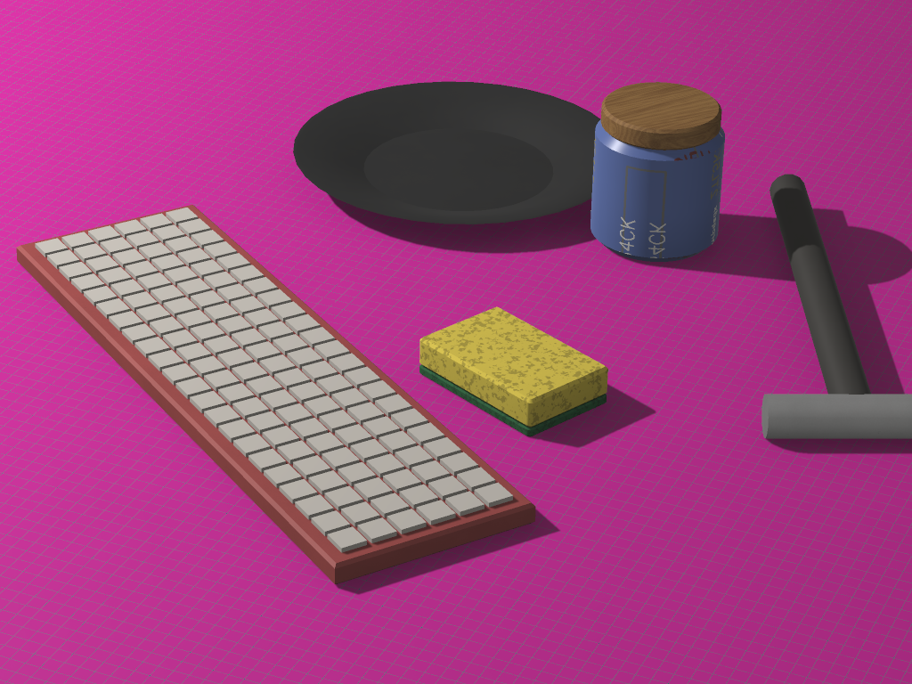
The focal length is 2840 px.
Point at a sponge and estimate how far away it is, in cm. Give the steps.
Location: (513, 370)
Edges: (438, 330), (585, 411)
Size in the image = √((585 − 438)² + (411 − 330)²) = 168 px
True size ≈ 10.8 cm
Depth = focal length × true size / size in the image = 2840 × 10.8 / 168 = 182.6 cm
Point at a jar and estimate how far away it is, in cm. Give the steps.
Location: (657, 172)
Edges: (652, 261), (663, 82)
Size in the image = √((663 − 652)² + (261 − 82)²) = 179 px
True size ≈ 12.3 cm
Depth = focal length × true size / size in the image = 2840 × 12.3 / 179 = 195.2 cm
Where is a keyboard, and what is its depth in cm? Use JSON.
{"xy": [275, 394], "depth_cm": 170.2}
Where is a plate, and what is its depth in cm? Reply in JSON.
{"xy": [451, 152], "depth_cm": 203.0}
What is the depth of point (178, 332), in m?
1.765
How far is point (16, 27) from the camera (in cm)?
222.1
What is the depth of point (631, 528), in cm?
161.2
